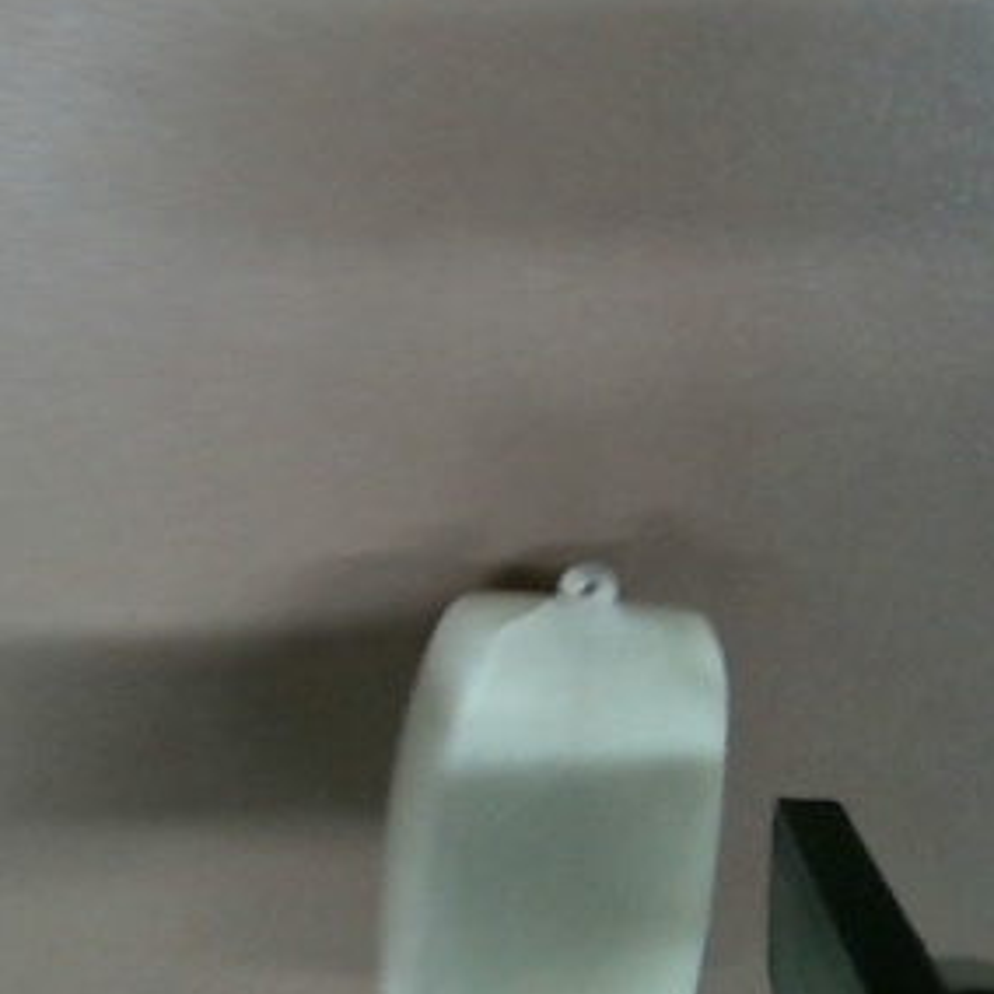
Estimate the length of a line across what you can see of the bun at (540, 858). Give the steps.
Real size ≈ 4.0 cm
Opposite edges: (387, 844), (715, 874)
Apparent size = √((715 − 387)² + (874 − 844)²) = 329 px
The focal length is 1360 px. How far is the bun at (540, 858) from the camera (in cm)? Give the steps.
Distance = focal length × real size ÷ apparent size = 1360 × 4.0 ÷ 329 = 16.5 cm
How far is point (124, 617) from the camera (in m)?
0.183
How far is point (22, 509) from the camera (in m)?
0.179
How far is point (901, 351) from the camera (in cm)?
18.3
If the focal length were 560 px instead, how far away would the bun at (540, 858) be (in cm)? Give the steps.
Distance = focal length × real size ÷ apparent size = 560 × 4.0 ÷ 329 = 6.8 cm
